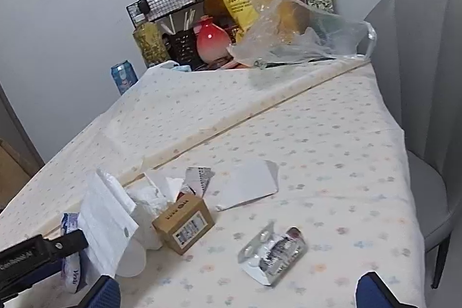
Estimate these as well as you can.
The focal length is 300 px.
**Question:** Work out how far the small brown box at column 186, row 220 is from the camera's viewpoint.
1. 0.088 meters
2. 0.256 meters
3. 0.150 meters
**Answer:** 2. 0.256 meters

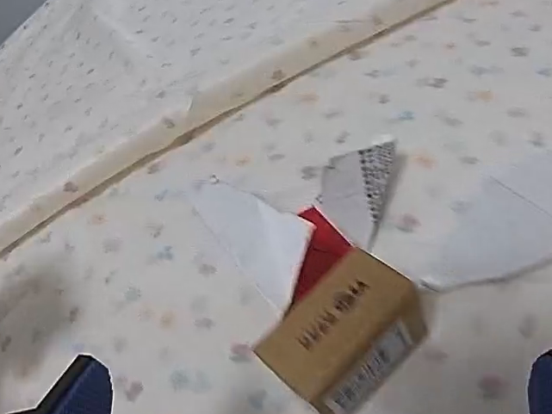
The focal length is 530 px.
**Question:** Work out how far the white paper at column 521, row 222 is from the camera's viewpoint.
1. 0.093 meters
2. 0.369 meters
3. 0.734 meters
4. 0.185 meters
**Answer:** 4. 0.185 meters

